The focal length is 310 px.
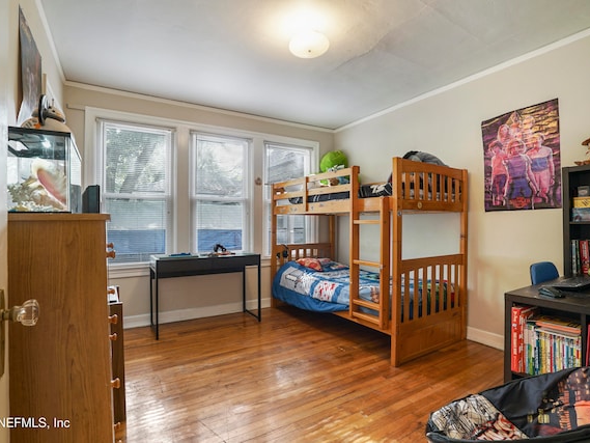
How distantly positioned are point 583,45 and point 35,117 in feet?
11.6

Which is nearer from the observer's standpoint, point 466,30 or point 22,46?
point 22,46

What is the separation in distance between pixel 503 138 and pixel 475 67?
67cm

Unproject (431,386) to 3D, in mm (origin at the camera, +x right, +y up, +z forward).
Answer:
(923, -1114, 2132)

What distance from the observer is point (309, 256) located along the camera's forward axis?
4.30 meters

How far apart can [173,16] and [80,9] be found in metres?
0.58

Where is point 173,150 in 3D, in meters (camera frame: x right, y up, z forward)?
(-1.38, 0.80, 3.51)

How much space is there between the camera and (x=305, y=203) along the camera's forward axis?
11.3ft

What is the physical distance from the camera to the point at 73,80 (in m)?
2.97

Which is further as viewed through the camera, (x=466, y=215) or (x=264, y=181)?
(x=264, y=181)

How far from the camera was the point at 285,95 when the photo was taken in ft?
11.0

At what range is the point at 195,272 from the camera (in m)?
3.33

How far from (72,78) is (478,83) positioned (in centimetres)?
381

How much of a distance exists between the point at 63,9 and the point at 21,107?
2.91 feet

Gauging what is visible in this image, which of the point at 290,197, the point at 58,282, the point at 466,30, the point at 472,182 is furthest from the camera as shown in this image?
the point at 290,197

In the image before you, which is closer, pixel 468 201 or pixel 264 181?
pixel 468 201

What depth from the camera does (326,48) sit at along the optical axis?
2.17m

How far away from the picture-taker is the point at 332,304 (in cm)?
301

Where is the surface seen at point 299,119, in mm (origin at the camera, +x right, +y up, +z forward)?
(52, 1362, 4182)

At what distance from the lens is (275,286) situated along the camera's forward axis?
3930mm

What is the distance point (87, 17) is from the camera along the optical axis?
6.70 ft

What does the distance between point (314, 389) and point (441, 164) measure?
7.06 ft

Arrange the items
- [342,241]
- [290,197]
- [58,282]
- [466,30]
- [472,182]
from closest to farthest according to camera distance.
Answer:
1. [58,282]
2. [466,30]
3. [472,182]
4. [290,197]
5. [342,241]
